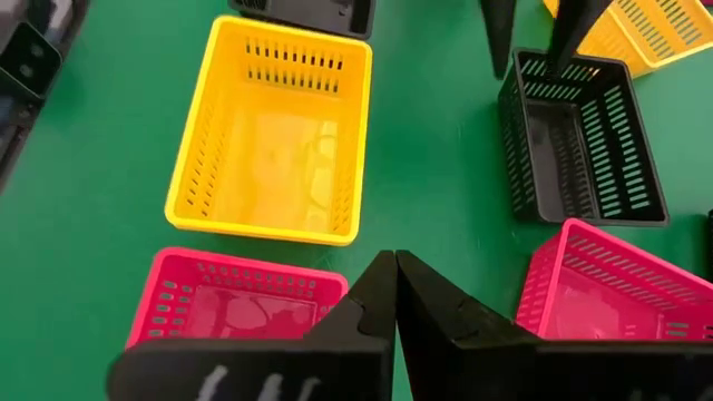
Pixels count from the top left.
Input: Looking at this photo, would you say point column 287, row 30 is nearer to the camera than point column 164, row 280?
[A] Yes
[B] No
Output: B
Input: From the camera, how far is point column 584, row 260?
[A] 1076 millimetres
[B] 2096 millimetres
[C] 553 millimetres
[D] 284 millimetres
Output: D
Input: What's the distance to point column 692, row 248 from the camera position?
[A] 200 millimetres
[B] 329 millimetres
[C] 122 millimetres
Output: B
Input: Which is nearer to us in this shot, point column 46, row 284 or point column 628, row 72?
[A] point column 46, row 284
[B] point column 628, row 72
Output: A
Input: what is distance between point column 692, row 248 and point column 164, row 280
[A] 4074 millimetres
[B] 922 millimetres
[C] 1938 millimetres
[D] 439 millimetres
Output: D
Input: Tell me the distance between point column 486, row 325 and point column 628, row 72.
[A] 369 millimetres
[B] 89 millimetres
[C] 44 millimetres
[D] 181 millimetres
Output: A
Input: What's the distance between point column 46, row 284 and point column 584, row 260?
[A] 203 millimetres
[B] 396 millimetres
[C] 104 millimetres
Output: B
